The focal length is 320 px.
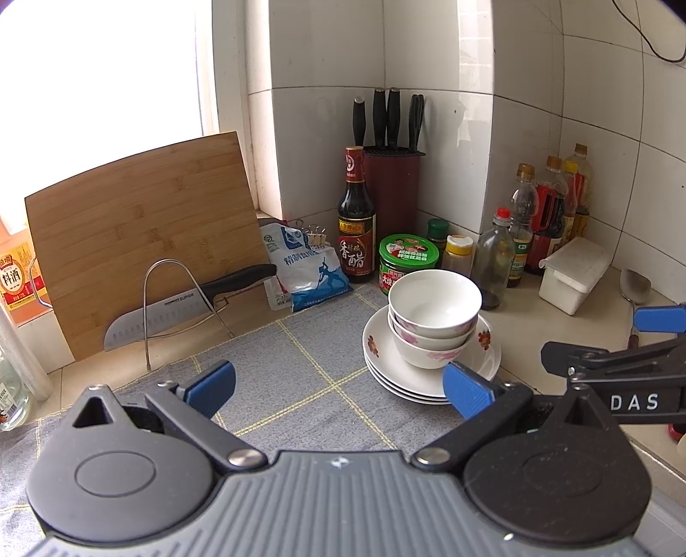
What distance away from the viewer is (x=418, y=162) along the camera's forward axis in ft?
1.78

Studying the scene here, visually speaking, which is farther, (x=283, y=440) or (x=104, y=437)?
(x=283, y=440)

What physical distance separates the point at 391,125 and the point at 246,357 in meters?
0.47

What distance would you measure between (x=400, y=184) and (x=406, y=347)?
0.31m

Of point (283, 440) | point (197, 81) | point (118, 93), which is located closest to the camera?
point (283, 440)

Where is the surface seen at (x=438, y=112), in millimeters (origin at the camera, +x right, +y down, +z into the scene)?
(174, -308, 492)

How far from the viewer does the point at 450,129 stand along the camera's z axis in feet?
1.61

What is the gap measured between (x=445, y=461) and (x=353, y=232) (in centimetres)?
48.9

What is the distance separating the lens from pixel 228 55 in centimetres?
43.9

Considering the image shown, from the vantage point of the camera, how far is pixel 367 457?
6.1cm

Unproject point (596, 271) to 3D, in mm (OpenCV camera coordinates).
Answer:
(483, -30, 466)

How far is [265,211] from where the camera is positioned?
602mm

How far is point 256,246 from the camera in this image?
1.609ft

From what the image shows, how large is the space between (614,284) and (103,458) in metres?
0.89

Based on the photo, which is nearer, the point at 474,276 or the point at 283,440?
the point at 283,440

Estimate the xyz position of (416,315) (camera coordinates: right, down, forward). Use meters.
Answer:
(0.096, 0.035, 0.395)

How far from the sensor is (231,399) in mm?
367

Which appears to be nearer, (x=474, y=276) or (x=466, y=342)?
(x=466, y=342)

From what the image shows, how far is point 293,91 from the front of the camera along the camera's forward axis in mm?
465

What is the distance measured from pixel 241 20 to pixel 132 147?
0.31 metres

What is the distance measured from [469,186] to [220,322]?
472 millimetres

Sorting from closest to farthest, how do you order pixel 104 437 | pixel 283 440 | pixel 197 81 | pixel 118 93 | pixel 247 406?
1. pixel 104 437
2. pixel 283 440
3. pixel 247 406
4. pixel 118 93
5. pixel 197 81

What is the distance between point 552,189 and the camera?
0.51m
